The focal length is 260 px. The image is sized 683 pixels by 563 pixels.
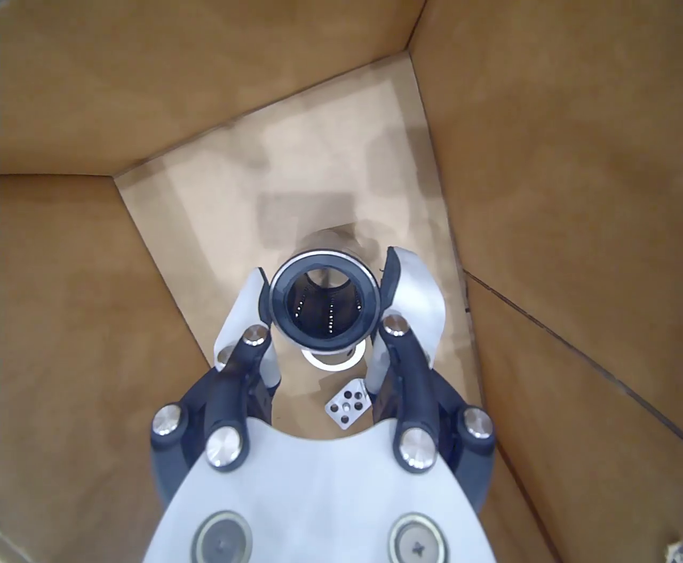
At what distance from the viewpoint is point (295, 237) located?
183mm

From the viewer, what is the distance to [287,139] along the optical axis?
16.4 cm

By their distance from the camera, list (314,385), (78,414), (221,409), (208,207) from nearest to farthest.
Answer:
(221,409) → (78,414) → (208,207) → (314,385)

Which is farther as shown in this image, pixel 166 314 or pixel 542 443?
pixel 166 314

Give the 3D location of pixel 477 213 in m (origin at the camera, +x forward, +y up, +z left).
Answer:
(0.132, 0.031, -0.079)

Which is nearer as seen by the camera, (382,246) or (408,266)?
(408,266)

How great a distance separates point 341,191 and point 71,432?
0.199 metres

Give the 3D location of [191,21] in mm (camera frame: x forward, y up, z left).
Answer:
(74, 80, 44)

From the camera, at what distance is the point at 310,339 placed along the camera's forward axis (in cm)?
11.2

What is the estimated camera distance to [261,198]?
0.177 metres

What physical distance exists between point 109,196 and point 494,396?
32.1cm

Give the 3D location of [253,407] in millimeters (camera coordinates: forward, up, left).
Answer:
(72, -39, 22)

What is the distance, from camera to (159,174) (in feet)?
0.580

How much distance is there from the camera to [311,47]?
0.367ft

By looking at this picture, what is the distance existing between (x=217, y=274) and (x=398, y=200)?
144 mm

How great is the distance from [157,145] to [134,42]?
9.9 cm

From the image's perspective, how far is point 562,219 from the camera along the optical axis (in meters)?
0.075

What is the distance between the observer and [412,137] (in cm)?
15.8

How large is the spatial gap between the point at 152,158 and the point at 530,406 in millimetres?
285

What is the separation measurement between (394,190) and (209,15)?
0.127 meters

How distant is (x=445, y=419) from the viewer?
0.230 ft

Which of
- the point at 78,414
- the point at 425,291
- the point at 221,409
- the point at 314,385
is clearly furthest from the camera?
the point at 314,385
